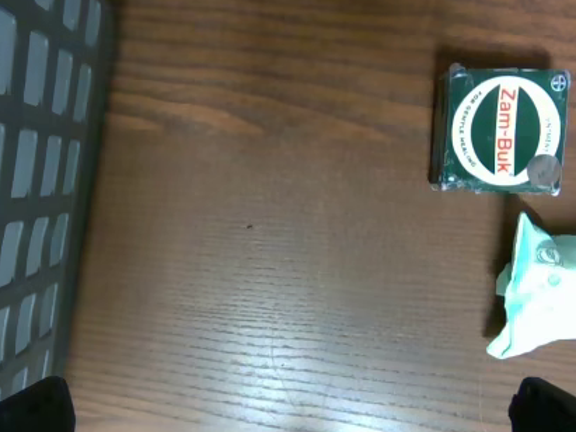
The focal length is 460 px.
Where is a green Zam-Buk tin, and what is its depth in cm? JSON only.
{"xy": [501, 115], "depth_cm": 23.1}
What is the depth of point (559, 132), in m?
0.230
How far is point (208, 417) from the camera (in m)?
0.286
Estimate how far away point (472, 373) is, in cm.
27.3
